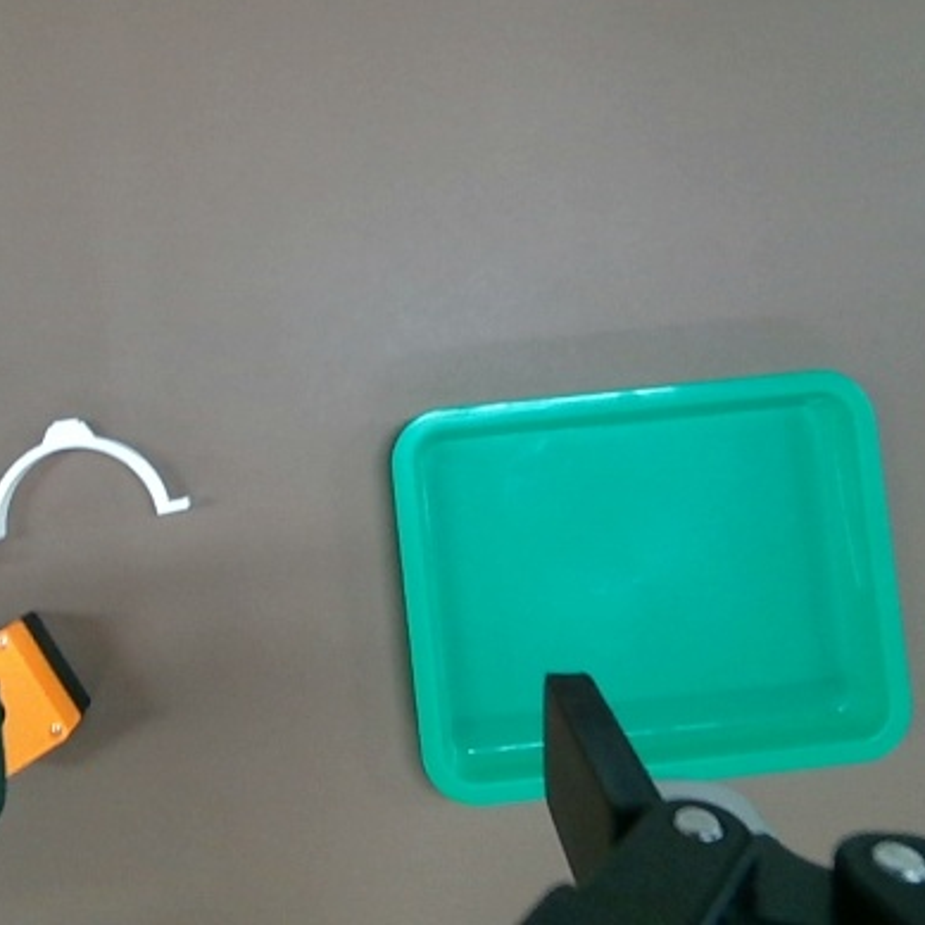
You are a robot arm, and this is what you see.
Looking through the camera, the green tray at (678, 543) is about 645 mm away.
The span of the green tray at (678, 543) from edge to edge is 335 mm.
